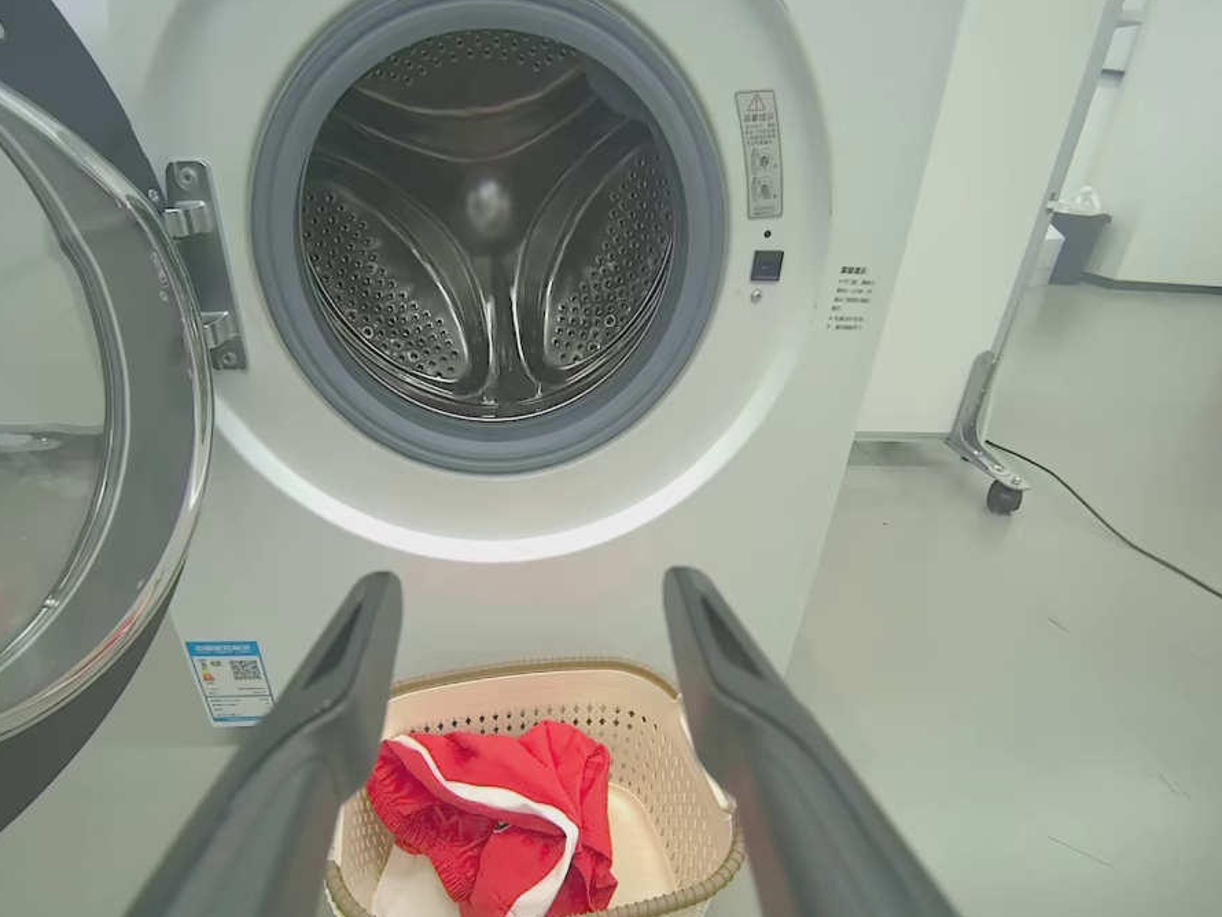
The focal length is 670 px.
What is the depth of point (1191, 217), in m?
2.492
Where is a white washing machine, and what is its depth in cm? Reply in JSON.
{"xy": [566, 191], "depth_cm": 72.2}
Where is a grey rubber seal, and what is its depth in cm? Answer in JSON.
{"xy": [462, 445], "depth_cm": 51.7}
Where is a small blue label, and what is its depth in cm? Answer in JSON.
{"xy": [229, 674], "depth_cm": 58.7}
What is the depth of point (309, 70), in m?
0.390
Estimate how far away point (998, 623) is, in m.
0.824
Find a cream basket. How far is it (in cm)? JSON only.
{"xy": [614, 699], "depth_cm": 54.4}
